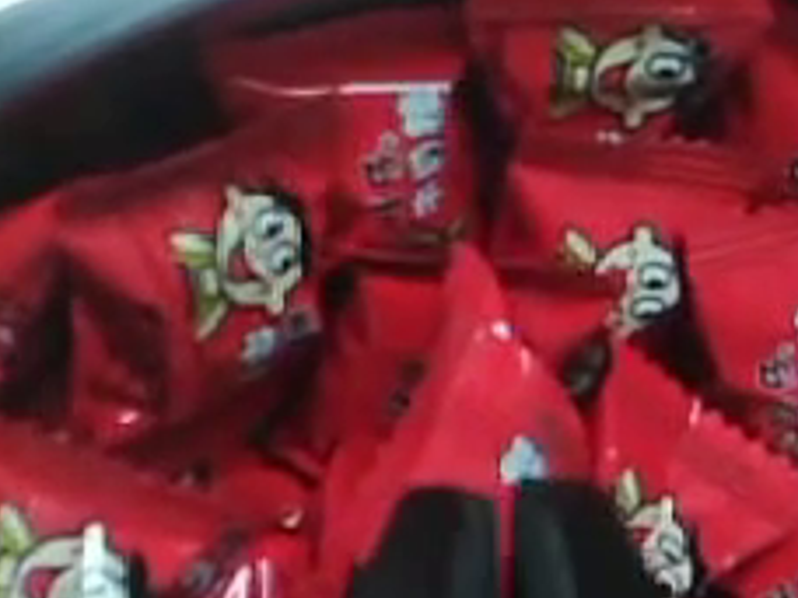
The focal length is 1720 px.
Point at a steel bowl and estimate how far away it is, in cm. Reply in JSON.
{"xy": [57, 78], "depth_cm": 14.2}
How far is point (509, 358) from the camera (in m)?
0.156
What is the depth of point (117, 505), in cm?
15.6
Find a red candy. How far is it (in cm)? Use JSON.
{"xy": [603, 54], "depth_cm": 16.7}
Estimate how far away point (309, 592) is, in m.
0.169
